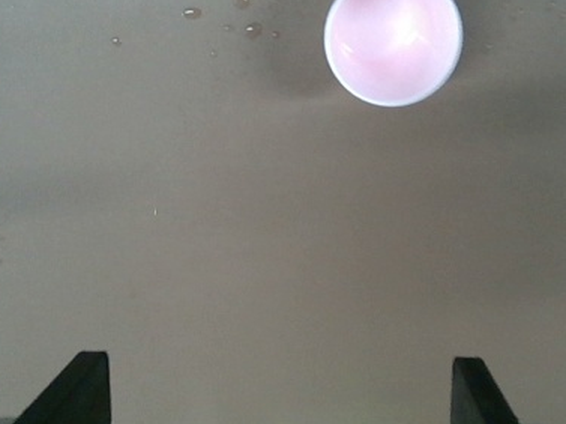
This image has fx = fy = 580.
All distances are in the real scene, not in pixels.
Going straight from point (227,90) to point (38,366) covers 31 centimetres.
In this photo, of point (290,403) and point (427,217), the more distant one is point (290,403).
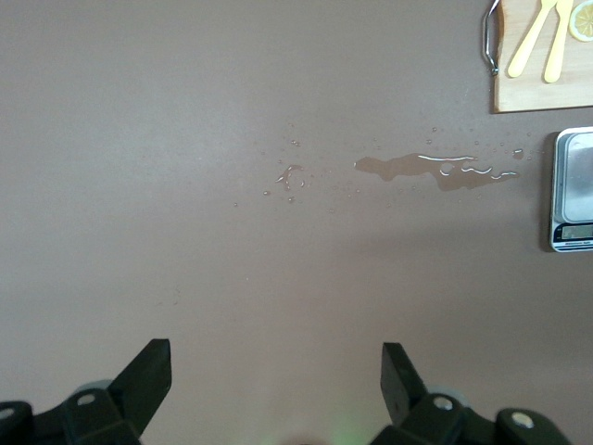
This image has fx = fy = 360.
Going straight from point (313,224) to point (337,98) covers 21 centimetres.
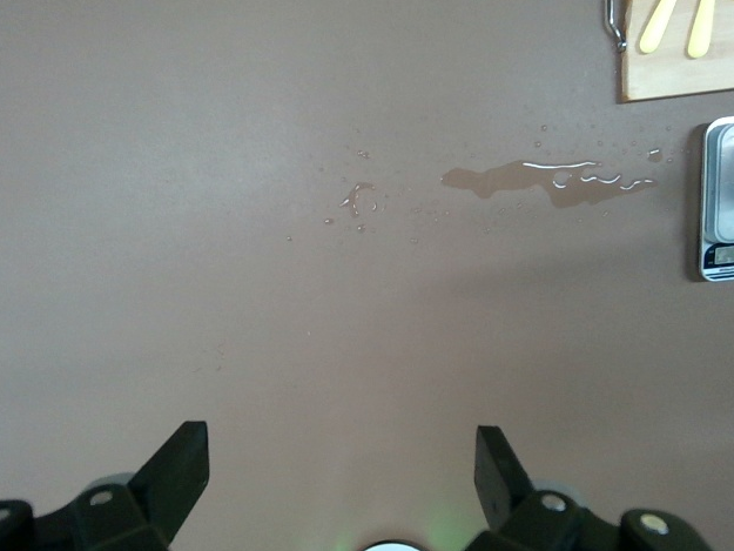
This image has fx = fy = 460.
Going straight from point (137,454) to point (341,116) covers 57 centimetres.
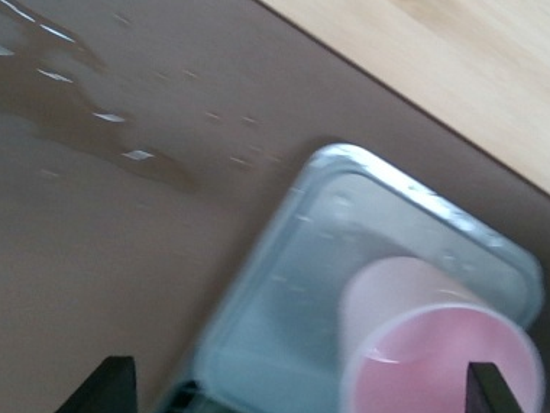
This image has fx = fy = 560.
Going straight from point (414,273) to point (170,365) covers 16 centimetres.
